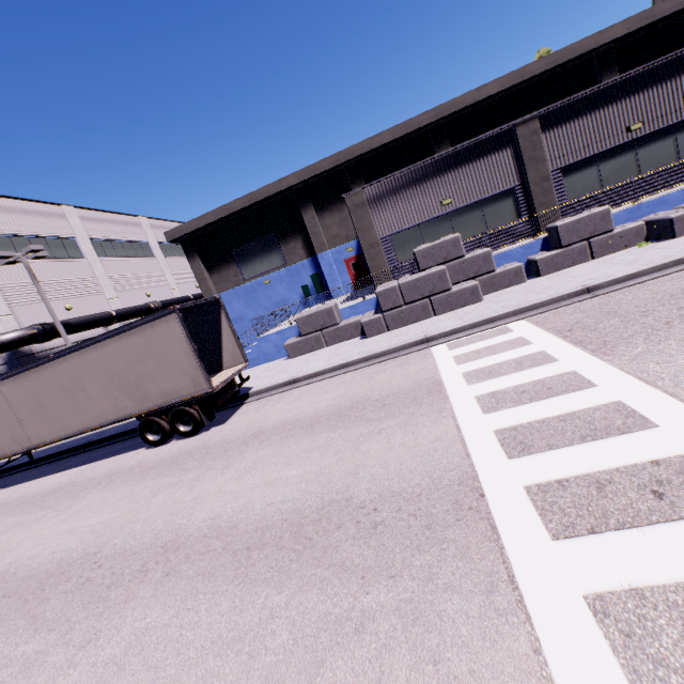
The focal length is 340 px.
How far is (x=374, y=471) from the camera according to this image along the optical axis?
5.65 m

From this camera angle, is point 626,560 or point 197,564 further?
point 197,564

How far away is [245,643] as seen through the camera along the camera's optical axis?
356cm

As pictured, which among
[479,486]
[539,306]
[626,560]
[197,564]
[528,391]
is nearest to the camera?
[626,560]

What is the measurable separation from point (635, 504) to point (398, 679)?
2839 millimetres

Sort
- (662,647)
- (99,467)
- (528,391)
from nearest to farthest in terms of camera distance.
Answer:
(662,647) → (528,391) → (99,467)

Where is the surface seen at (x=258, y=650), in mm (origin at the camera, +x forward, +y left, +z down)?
(3441, 844, 3103)

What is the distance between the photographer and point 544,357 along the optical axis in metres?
7.45

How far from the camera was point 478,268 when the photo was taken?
46.9 ft

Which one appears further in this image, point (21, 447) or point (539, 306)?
point (21, 447)

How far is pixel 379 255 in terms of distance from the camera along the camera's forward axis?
17172mm

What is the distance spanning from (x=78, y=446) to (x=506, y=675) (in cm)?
1792

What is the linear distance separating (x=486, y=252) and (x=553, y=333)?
6.58 meters

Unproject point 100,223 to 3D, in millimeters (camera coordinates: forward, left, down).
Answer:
(28703, 20227, -9912)

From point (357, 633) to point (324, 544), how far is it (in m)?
1.31

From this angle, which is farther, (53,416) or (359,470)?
(53,416)

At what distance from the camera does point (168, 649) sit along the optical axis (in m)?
3.83

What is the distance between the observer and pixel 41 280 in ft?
73.9

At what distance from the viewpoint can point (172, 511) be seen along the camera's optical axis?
6832mm

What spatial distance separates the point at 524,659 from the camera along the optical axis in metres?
2.61

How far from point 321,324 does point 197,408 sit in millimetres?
6799

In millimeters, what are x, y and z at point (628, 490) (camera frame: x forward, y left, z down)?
(3668, -3078, 1588)

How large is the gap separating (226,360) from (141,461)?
4315 millimetres
